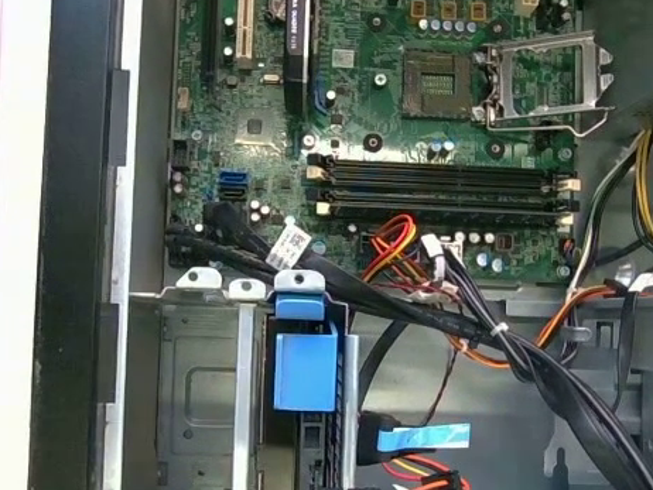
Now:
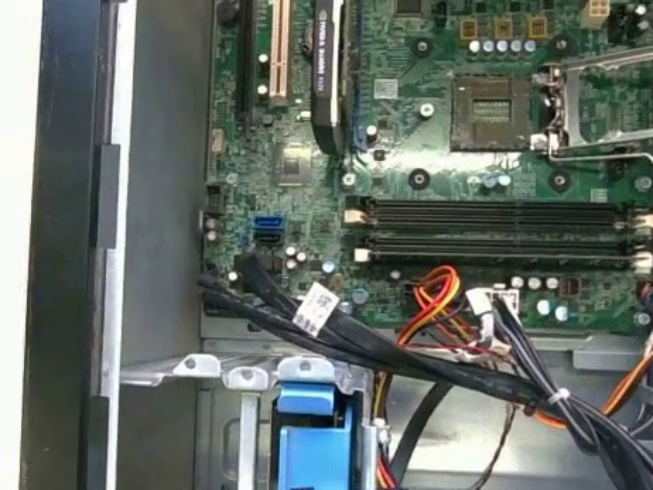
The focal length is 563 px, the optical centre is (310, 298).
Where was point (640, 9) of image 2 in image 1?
[563, 1]
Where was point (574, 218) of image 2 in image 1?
[507, 181]
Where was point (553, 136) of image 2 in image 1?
[490, 108]
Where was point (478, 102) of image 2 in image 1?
[425, 75]
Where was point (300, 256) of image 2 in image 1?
[264, 209]
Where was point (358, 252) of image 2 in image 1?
[319, 205]
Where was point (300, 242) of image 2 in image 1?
[262, 197]
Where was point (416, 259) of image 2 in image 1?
[370, 213]
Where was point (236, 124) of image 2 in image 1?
[201, 84]
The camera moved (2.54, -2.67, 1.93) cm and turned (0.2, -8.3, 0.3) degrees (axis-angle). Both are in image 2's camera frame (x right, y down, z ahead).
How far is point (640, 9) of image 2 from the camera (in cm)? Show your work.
In image 1: (563, 1)
Lens distortion: small
Without the rotation = (563, 1) rotated by (-0.2, 8.3, -0.3) degrees = (666, -22)
Shift in y = -22 - 9 = -31 px
Pixels from centre = -22 - 298 = -320 px
Depth = (focal length · move down - pixels from centre · move ahead) / shift = (563 · (-2.67) - (-320) · 1.93) / (-31) = (-1503.21 - (-617.6)) / (-31) = -885.61 / (-31) = 28.6 cm
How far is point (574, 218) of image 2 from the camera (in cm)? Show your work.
In image 1: (507, 181)
Lens distortion: small
Without the rotation = (507, 181) rotated by (-0.2, 8.3, -0.3) degrees = (603, 174)
Shift in y = 174 - 218 = -44 px
Pixels from centre = 174 - 298 = -124 px
Depth = (focal length · move down - pixels from centre · move ahead) / shift = (563 · (-2.67) - (-124) · 1.93) / (-44) = (-1503.21 - (-239.32)) / (-44) = -1263.89 / (-44) = 28.7 cm
